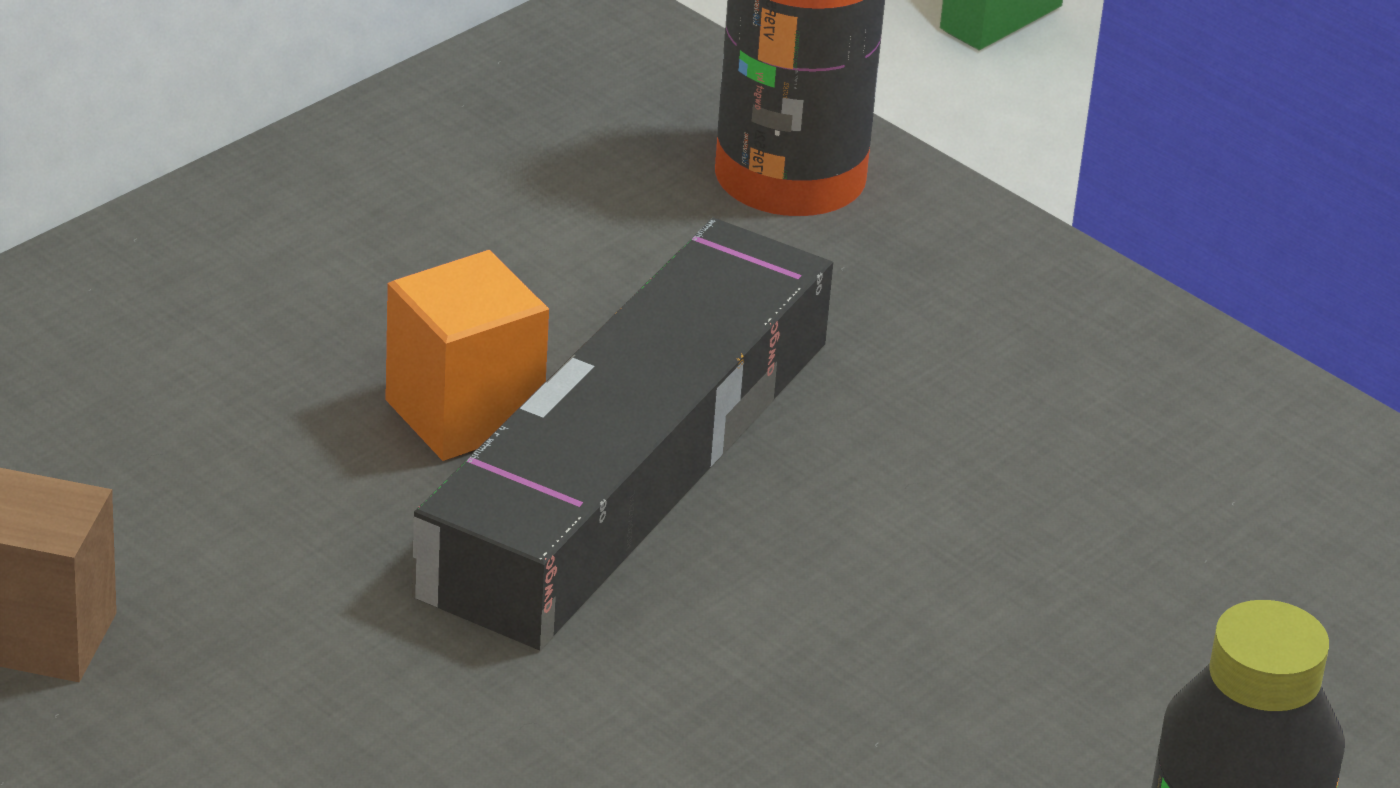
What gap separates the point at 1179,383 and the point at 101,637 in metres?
0.371

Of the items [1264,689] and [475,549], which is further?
[475,549]

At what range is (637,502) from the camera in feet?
4.119

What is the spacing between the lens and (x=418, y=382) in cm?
129.2

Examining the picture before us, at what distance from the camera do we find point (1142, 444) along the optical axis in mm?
1326

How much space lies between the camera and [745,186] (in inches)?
55.77

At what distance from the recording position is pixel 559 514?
48.17 inches

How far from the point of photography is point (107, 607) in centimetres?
121.8

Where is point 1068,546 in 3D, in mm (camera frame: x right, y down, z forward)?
(116, 48, 1282)

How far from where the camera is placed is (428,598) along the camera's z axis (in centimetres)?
123.9

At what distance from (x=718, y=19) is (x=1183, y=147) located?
35.38 inches

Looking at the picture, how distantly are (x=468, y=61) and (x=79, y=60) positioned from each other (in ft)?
0.571

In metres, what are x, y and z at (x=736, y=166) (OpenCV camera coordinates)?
(0.013, -0.079, 1.416)

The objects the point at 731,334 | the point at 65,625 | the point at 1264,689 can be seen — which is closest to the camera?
the point at 1264,689

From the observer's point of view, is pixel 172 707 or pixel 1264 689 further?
pixel 172 707

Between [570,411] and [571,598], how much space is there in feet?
0.209

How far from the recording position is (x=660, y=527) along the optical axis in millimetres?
1277
